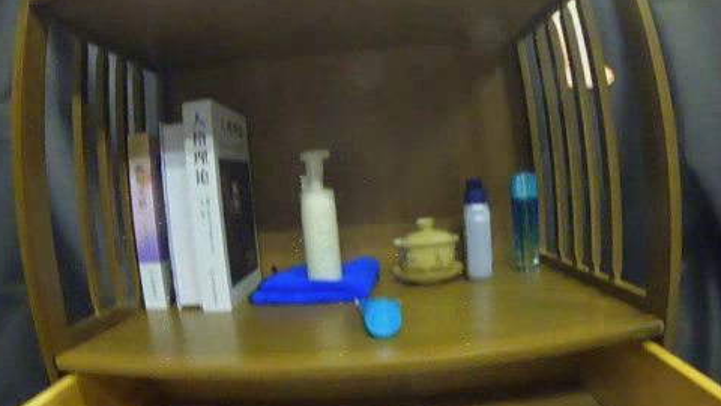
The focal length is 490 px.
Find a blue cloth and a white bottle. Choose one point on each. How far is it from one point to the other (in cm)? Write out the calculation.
Blue cloth: pixel (286, 289), depth: about 56.0 cm
White bottle: pixel (319, 199), depth: about 59.1 cm
Offset across the image: about 12.6 cm
Depth offset = 59.1 - 56.0 = 3.1 cm
Straight-line distance = sqrt(offset across the image^2 + depth offset^2) = sqrt(12.6^2 + 3.1^2) = 13.0 cm
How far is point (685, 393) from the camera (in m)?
0.26
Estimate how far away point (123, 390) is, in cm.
44.1
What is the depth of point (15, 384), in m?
0.85
